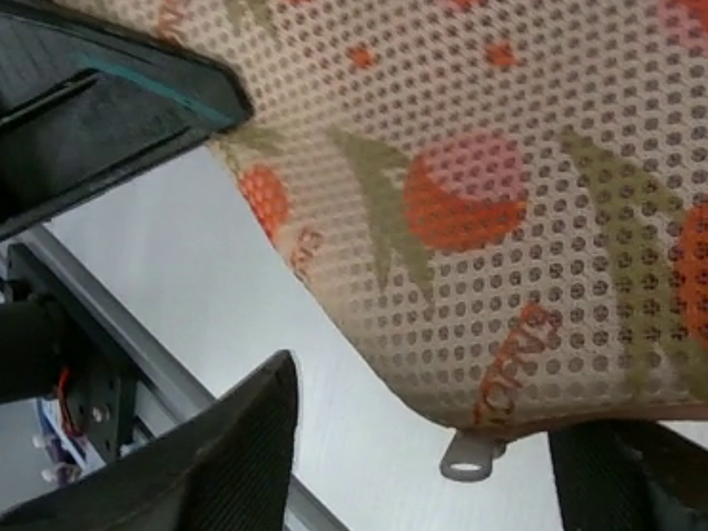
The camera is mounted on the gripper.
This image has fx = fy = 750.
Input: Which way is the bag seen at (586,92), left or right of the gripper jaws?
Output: right
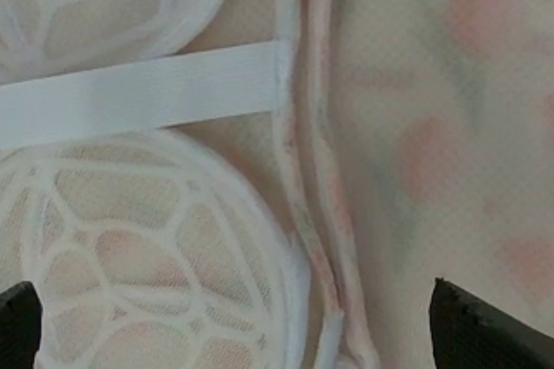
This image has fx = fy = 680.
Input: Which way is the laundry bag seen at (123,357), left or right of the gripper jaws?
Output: left
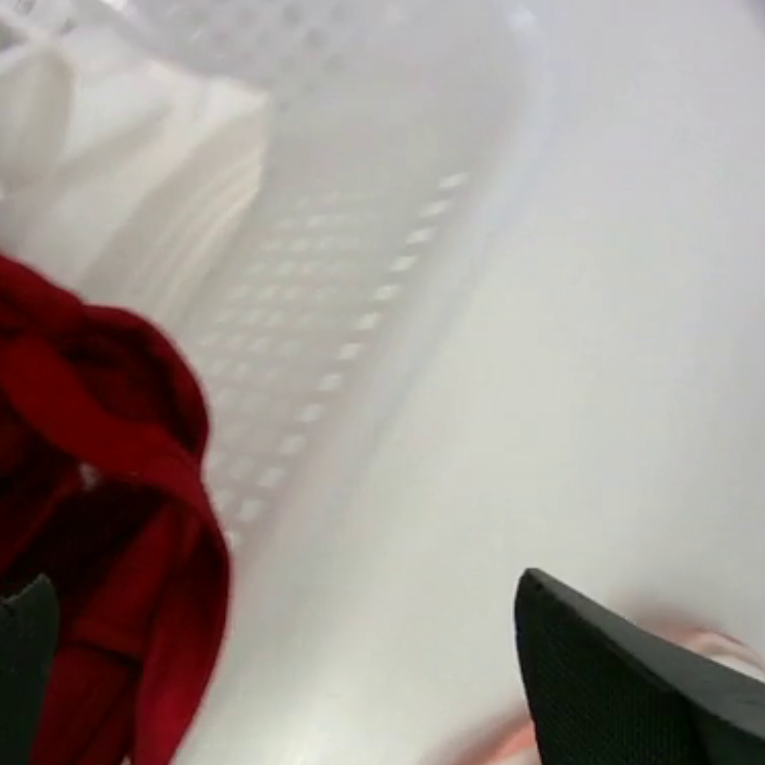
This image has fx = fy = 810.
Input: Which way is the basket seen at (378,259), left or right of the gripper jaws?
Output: right
